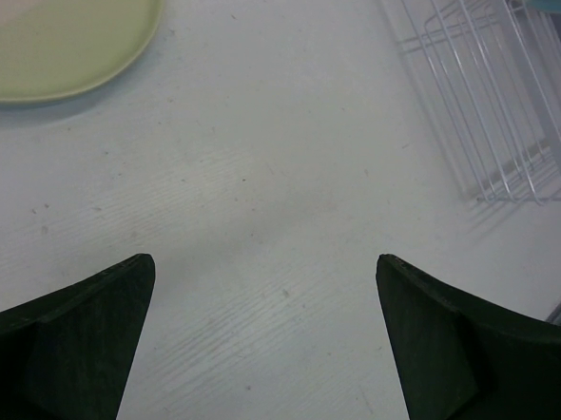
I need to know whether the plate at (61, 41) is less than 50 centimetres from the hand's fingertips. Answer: yep
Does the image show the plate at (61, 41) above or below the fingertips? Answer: above
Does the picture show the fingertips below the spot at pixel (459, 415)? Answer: nope
